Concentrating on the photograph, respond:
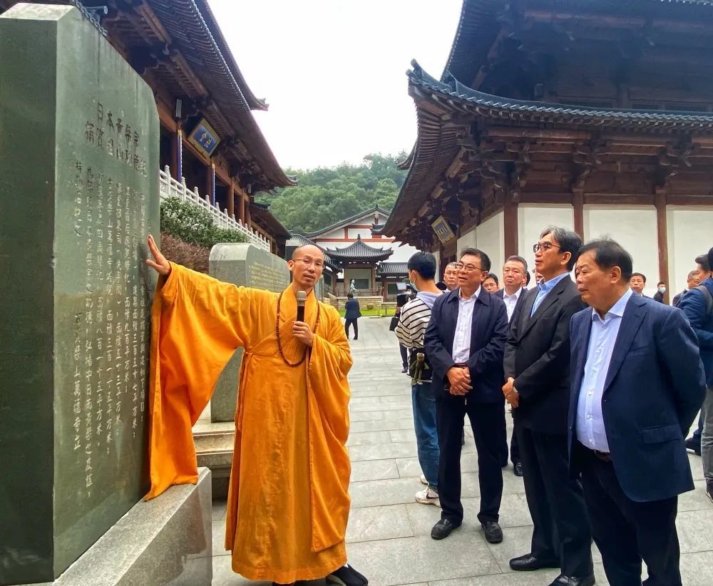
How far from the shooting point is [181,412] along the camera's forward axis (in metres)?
2.02

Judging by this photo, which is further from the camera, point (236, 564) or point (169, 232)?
point (169, 232)

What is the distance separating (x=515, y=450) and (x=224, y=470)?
2465 millimetres

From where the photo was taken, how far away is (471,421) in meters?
2.74

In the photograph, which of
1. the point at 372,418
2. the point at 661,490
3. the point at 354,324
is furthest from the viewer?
the point at 354,324

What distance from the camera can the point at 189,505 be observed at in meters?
1.93

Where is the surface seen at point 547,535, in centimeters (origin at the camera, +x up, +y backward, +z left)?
(-136, -238, -107)

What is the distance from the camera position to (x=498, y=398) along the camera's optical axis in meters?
2.65

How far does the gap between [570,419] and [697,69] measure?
1053cm

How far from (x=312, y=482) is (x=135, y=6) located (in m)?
8.32

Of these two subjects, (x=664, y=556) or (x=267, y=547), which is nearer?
(x=664, y=556)

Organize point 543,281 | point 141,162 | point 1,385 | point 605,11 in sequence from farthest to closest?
point 605,11
point 543,281
point 141,162
point 1,385

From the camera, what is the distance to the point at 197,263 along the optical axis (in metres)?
7.93

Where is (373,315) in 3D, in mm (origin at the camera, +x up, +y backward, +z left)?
(-1468, -27703, -1142)

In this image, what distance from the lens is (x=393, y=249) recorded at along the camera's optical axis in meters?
42.0

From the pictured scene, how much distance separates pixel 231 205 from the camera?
1655cm

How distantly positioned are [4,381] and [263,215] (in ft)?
70.6

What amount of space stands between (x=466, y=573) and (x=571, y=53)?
950 cm

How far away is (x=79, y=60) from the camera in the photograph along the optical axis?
1471mm

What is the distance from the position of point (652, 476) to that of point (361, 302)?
33597 mm

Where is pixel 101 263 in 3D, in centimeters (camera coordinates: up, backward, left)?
(11, -161, 97)

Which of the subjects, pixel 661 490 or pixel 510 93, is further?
pixel 510 93

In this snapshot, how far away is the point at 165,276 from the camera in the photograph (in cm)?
202
